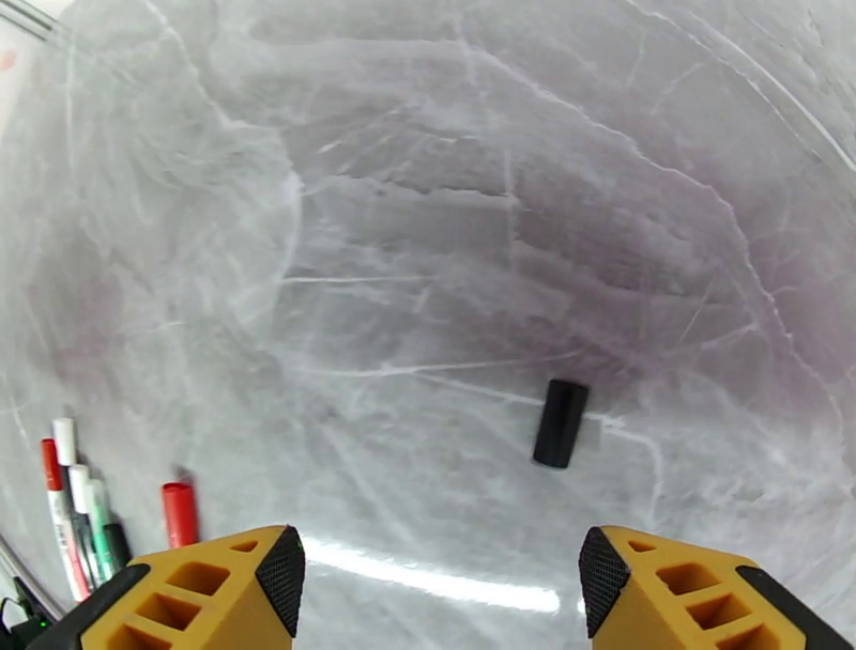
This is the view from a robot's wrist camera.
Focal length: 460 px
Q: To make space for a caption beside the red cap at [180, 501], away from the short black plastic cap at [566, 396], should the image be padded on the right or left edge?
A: Left
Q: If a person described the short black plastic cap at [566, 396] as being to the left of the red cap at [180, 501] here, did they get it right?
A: No
